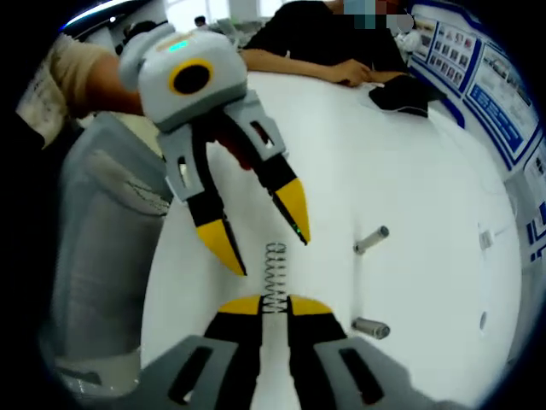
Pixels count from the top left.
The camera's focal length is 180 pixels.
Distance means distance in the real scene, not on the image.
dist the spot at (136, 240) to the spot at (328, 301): 27.4 cm
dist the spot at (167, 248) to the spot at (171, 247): 0.7 cm
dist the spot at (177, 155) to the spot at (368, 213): 22.0 cm
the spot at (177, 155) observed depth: 11.6 cm
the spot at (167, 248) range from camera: 19.1 cm
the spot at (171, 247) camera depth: 19.2 cm
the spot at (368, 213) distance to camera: 21.1 cm
